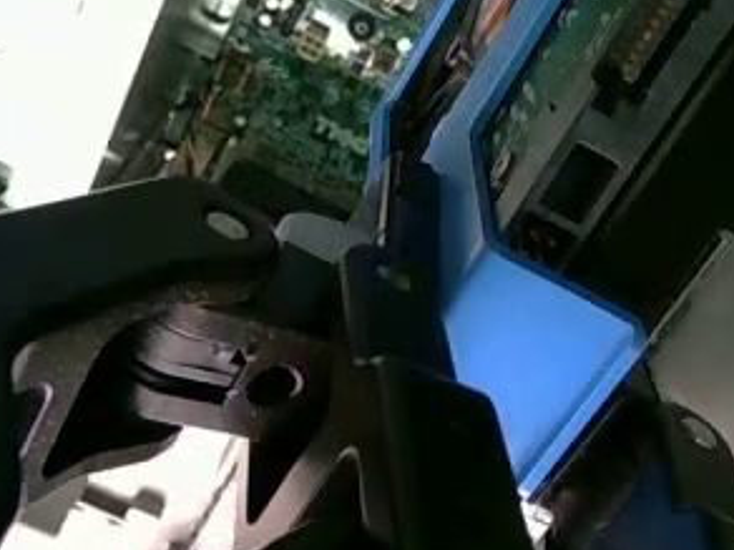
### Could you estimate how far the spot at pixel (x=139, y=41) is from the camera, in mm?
290 mm

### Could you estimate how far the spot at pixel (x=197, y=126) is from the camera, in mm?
449 mm

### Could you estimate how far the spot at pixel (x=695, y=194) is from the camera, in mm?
127 mm

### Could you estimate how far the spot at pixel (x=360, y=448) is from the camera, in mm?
91 mm

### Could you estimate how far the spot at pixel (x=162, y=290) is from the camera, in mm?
98 mm

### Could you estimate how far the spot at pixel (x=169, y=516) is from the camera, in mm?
562 mm

